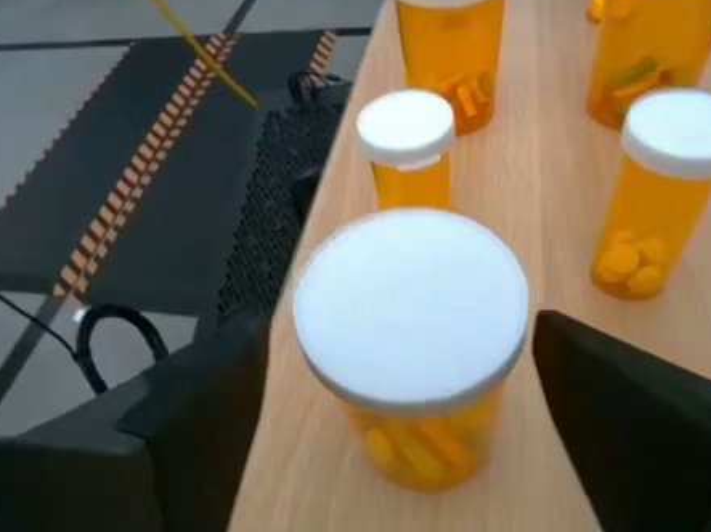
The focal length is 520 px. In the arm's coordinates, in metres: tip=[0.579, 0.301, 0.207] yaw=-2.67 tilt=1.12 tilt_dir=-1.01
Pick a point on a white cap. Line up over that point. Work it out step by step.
White cap: at (410, 292)
Where the gripper would land: (400, 341)
Offset right in the image ~ 0.004 m
Offset up in the image ~ -0.001 m
Image right, in the arm's axes = (cos(yaw), sin(yaw)) = (cos(-2.67), sin(-2.67)) = (-0.891, -0.454)
Image up, in the arm's axes = (-sin(yaw), cos(yaw)) = (0.454, -0.891)
Move = offset right * image right + offset up * image up = 0.004 * (-0.891, -0.454) + (-0.001) * (0.454, -0.891) = (-0.004, -0.001) m
New position = tip + move = (0.579, 0.301) + (-0.004, -0.001) = (0.575, 0.300) m
Distance to move = sqrt((-0.004)**2 + (-0.001)**2) = 0.004 m
Already lined up (within 0.02 m)? 0.004 < 0.02, so yes
